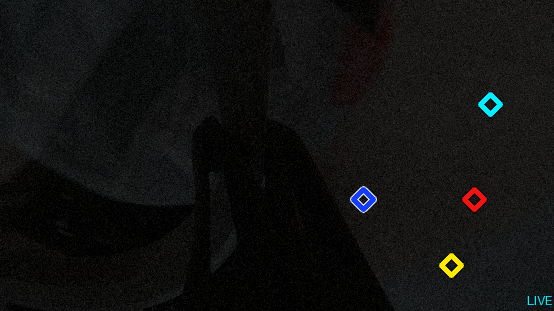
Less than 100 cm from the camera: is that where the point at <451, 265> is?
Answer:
yes
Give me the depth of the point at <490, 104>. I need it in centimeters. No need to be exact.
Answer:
46 cm
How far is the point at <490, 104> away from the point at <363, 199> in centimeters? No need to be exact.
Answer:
20 cm
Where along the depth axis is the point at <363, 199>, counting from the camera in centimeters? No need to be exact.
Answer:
61 cm
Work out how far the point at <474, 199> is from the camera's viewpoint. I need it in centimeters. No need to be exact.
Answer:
55 cm
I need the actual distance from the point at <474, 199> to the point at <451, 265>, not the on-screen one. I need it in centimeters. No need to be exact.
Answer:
13 cm
